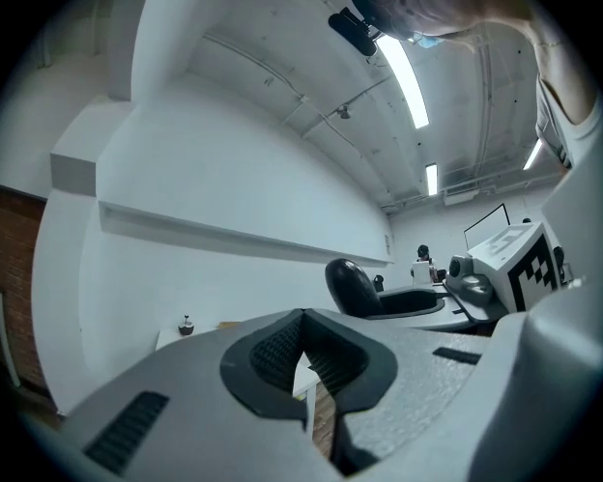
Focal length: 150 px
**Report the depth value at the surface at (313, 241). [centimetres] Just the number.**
171.8

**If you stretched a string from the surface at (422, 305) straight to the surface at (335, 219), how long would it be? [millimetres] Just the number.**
2118

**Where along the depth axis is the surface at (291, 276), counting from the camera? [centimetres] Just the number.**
158.5

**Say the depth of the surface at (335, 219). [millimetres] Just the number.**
2164

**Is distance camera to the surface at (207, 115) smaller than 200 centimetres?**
Yes

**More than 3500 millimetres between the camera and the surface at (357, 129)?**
No

